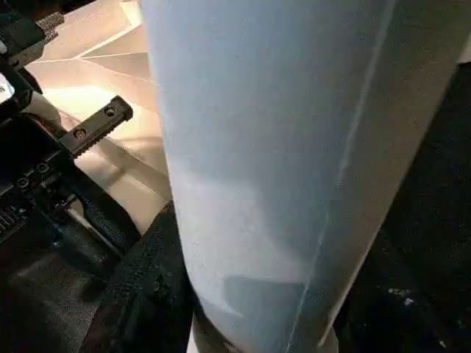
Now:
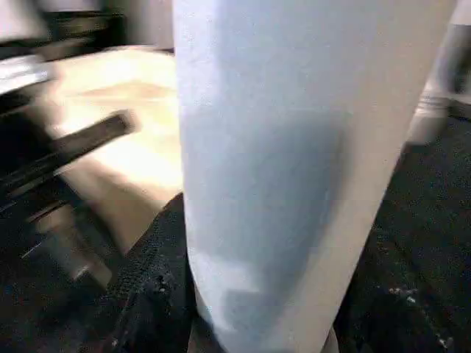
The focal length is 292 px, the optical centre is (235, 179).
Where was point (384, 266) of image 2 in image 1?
on the gripper
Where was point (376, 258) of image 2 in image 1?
on the gripper
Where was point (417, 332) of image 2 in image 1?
on the gripper
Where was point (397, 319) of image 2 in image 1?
on the gripper
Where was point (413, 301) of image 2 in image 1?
on the gripper
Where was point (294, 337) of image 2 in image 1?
out of view
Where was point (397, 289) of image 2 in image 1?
on the gripper
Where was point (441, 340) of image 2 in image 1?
on the gripper
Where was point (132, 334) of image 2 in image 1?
on the gripper
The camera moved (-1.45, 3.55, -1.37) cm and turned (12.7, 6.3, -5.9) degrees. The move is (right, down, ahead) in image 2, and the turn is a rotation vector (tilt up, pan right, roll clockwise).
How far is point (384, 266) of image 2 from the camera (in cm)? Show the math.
Match in image 1: it moves with the camera, so can't triangulate
Depth by eye ~ 6.7 cm
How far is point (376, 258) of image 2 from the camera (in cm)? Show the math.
Match in image 1: it moves with the camera, so can't triangulate
Depth by eye ~ 6.9 cm
